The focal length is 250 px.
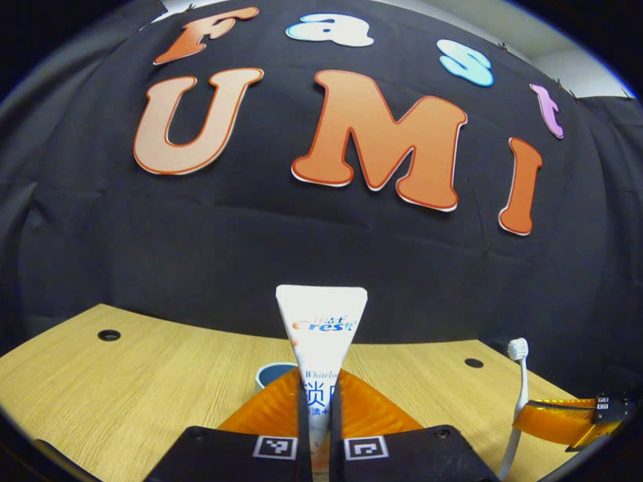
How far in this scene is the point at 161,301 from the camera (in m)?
0.509

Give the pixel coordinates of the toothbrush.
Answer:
(519, 351)

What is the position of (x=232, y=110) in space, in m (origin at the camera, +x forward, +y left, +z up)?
(0.443, 0.185, 0.321)

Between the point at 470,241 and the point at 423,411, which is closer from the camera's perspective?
the point at 423,411

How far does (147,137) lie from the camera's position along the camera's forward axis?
0.433 metres

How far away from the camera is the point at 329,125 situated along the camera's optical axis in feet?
1.544

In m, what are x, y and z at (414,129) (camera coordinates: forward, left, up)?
(0.493, -0.212, 0.294)

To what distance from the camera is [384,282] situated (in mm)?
560

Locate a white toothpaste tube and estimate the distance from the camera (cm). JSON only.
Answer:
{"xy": [320, 330], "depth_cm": 11.4}

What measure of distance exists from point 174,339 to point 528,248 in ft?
3.386

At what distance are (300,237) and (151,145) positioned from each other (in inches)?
16.86

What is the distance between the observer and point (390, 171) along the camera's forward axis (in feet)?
1.644

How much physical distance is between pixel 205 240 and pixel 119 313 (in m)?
0.360

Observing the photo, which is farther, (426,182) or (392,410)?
(426,182)

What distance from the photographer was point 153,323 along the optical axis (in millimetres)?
487

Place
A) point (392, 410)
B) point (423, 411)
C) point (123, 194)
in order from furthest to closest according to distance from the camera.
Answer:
point (123, 194) → point (423, 411) → point (392, 410)

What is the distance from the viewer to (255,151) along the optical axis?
0.469 m

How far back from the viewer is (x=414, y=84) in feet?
1.568

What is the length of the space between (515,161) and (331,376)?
0.801 metres
